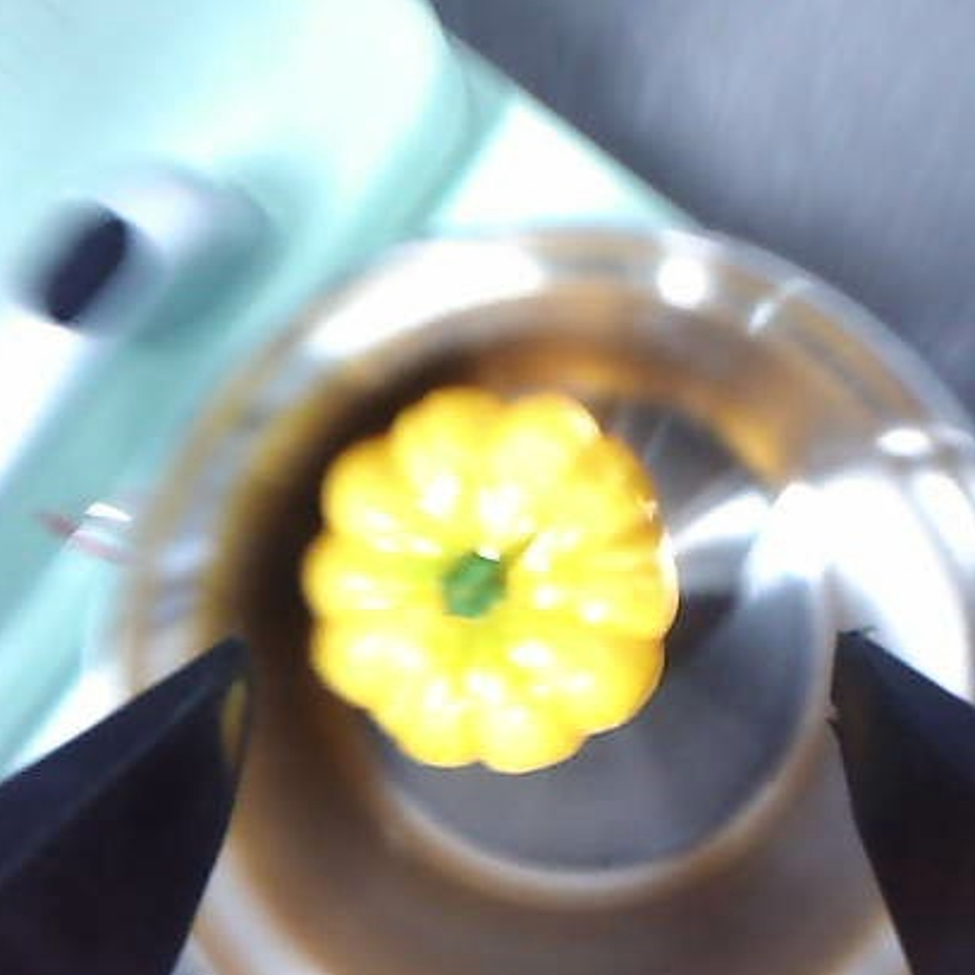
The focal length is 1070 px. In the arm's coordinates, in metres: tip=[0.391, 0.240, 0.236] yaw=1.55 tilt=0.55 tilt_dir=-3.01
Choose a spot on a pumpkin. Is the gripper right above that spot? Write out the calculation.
Pumpkin: at (488, 605)
Going straight down, the gripper lands at: (579, 642)
Offset right in the picture ≈ -0.018 m
Offset up in the picture ≈ 0.008 m
Picture right, in the arm's axes = (cos(yaw), sin(yaw)) = (cos(1.55), sin(1.55)) = (0.021, 1.000)
Picture up, in the arm's axes = (-sin(yaw), cos(yaw)) = (-1.000, 0.021)
Move = offset right × picture right + offset up × picture up = -0.018 × (0.021, 1.000) + 0.008 × (-1.000, 0.021) = (-0.008, -0.018) m
New position = tip + move = (0.391, 0.240) + (-0.008, -0.018) = (0.383, 0.222) m
Distance to move = √((-0.008)² + (-0.018)²) = 0.01970 m
Lined up (within 0.02 m)? 0.01970 < 0.02, so yes
